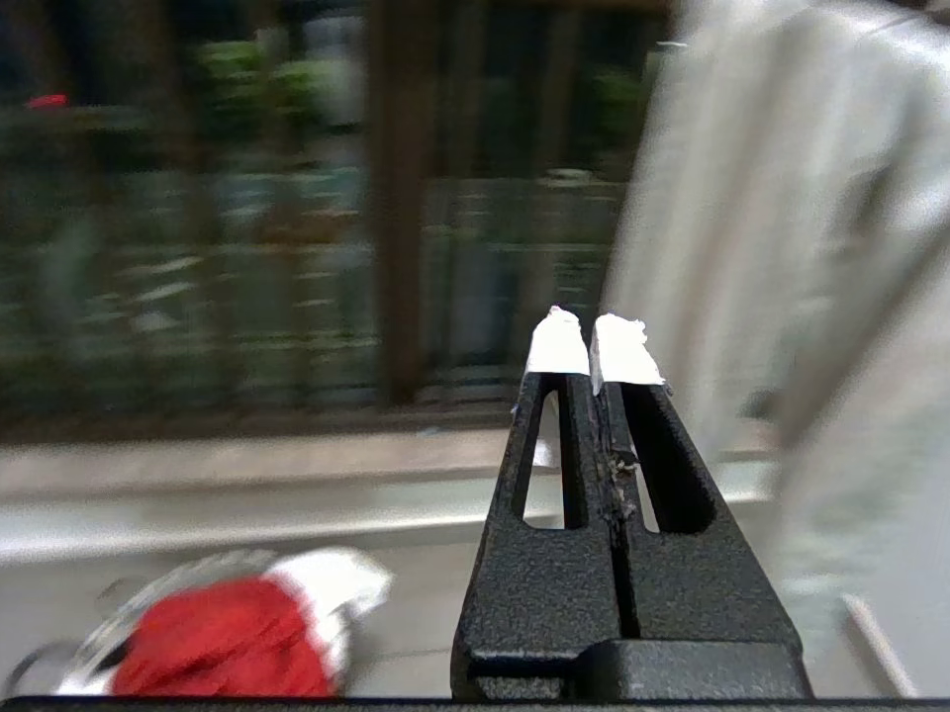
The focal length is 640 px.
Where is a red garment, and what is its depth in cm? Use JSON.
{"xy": [218, 644], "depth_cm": 76.5}
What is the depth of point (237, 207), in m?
1.00
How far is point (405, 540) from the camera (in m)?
1.36
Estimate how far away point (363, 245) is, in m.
1.08
